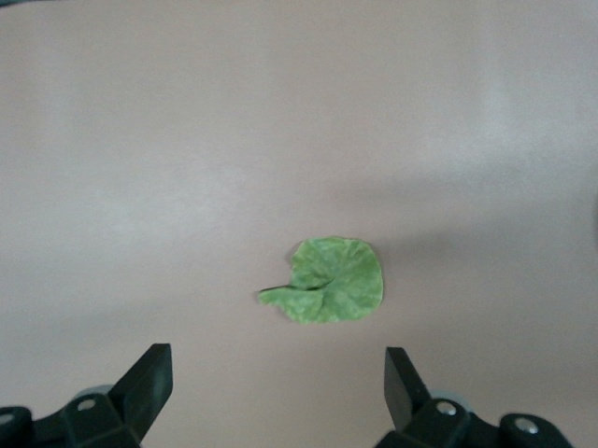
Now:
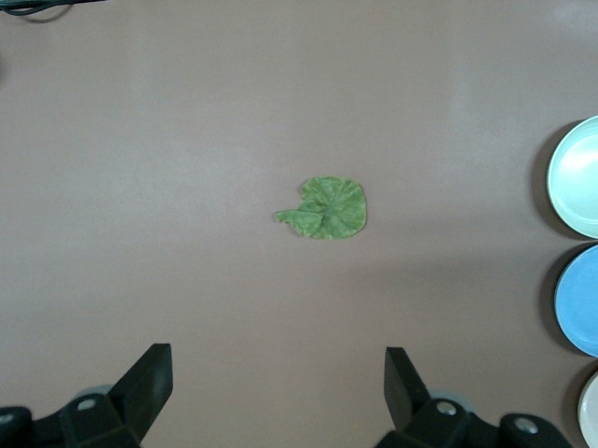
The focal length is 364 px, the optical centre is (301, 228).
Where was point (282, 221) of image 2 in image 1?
[268, 304]
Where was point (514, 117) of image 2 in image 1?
[574, 137]
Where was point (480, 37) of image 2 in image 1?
[522, 31]
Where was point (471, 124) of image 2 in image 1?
[517, 151]
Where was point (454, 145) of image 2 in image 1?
[496, 181]
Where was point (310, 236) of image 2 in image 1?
[309, 322]
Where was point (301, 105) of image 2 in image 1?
[282, 141]
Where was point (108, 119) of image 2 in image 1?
[12, 179]
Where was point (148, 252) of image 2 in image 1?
[85, 358]
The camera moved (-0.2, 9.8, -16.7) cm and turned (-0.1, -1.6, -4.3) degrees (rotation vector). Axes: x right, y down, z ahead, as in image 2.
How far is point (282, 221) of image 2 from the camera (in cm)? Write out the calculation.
Same point in image 1: (268, 304)
Lens distortion: small
Corrected for the turn = (268, 304) rotated by (0.1, 1.6, 4.3) degrees = (273, 301)
Shift in y = 301 - 221 = 80 px
Pixels from centre = 301 - 228 = 73 px
Depth = (focal length * move down - pixels from centre * move ahead) / shift = (364 * 9.8 - 73 * (-16.7)) / 80 = (3567.2 - (-1219.1)) / 80 = 4786.3 / 80 = 59.8 cm
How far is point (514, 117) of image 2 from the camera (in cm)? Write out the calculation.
Same point in image 1: (574, 137)
Lens distortion: small
Corrected for the turn = (574, 137) rotated by (0.1, 1.6, 4.3) degrees = (597, 156)
Shift in x = 597 - 514 = 83 px
Pixels from centre = 597 - 301 = 296 px
Depth = (focal length * move right - pixels from centre * move ahead) / shift = (364 * (-0.2) - 296 * (-16.7)) / 83 = (-72.8 - (-4943.2)) / 83 = 4870.4 / 83 = 58.7 cm
